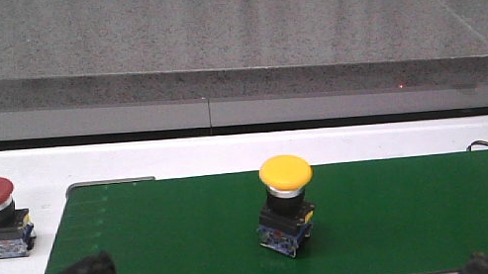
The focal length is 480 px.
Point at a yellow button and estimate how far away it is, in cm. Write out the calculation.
Pixel: (283, 173)
Endpoints: (259, 173), (312, 173)
Apparent size = 312 - 259 = 53 px
Physical size ≈ 3.8 cm
Distance from the camera = focal length × physical size / apparent size = 480 × 3.8 / 53 = 34.4 cm
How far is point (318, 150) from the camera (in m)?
0.620
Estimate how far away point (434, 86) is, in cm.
65.4
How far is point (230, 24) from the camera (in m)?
0.702
